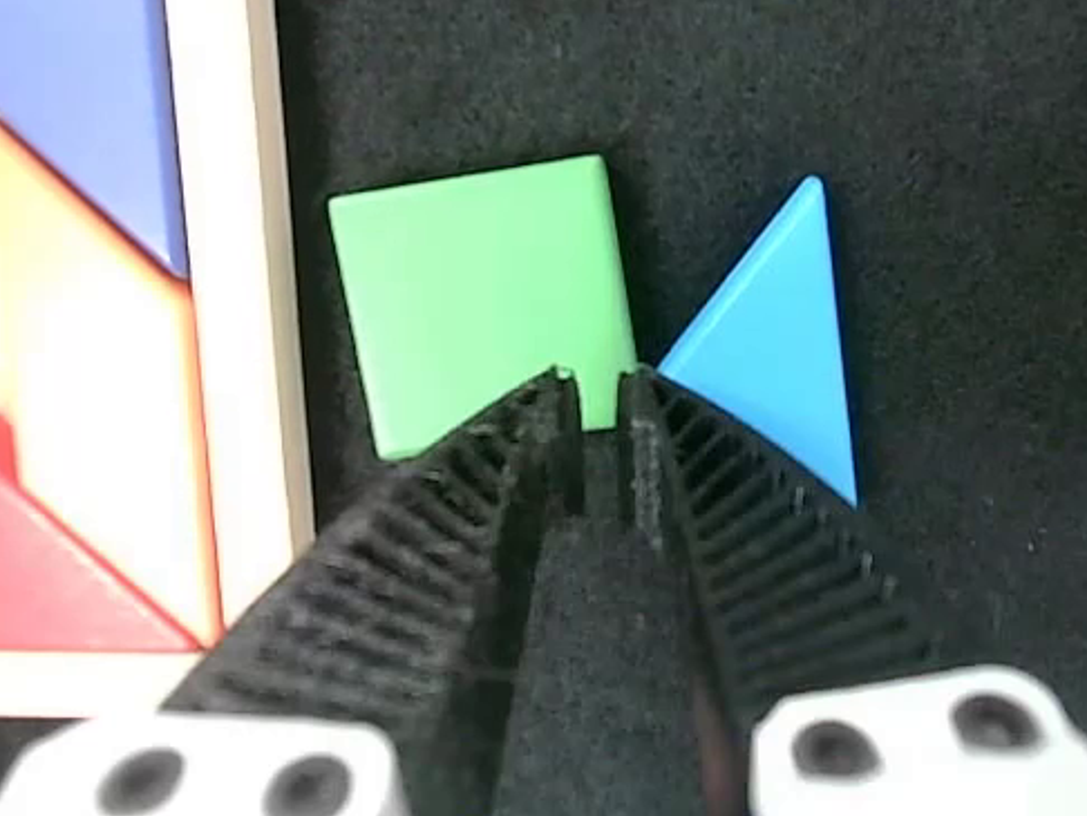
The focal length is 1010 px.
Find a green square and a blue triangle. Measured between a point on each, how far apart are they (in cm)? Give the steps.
Green square: at (484, 282), depth ≈ 13.5 cm
Blue triangle: at (757, 354), depth ≈ 13.5 cm
Gap in the image plane ≈ 3.8 cm
Depth gap = 13.5 − 13.5 = 0.0 cm
Distance = √(gap in the image plane² + depth gap²) = √(3.8² + 0.0²) = 3.8 cm
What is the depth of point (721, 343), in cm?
13.5
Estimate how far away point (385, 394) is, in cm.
13.8
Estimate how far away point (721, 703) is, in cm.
8.4
